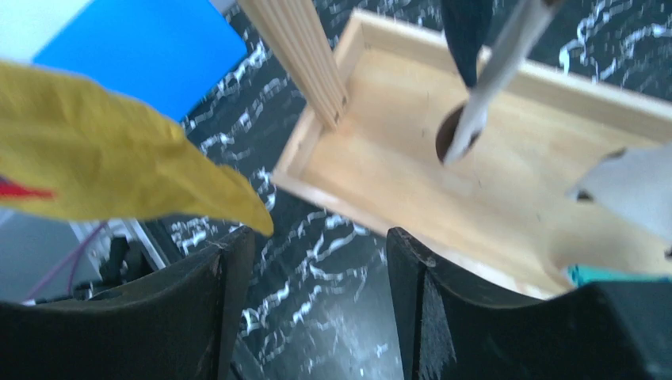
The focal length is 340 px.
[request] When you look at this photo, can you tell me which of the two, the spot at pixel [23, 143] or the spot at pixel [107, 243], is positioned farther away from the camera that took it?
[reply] the spot at pixel [107, 243]
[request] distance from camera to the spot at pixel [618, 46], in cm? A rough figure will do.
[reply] about 41 cm
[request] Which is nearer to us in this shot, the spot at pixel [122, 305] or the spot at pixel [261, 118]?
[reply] the spot at pixel [122, 305]
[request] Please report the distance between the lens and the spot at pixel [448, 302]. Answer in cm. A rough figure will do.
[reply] about 7 cm
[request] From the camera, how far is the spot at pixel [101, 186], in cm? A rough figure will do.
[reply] about 15 cm
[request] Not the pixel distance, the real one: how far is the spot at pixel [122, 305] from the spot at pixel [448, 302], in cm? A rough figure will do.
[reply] about 6 cm
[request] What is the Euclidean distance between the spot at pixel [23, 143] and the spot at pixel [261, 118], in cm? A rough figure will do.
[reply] about 37 cm
